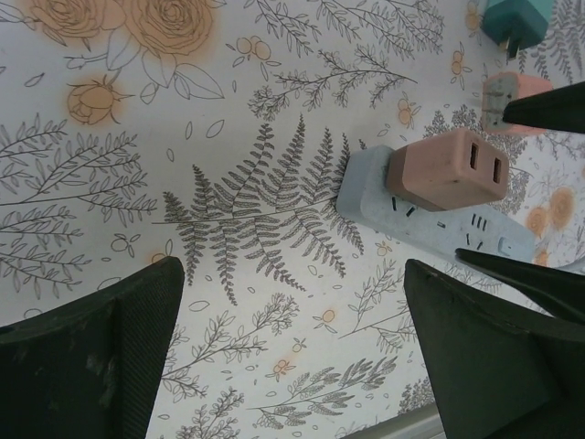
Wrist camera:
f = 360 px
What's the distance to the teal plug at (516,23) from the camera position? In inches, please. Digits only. 9.8
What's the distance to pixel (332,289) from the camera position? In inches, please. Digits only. 8.9
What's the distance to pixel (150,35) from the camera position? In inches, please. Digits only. 6.5
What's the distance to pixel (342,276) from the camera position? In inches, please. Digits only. 9.0
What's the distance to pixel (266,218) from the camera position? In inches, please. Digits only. 7.9
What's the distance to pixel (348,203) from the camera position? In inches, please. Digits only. 8.1
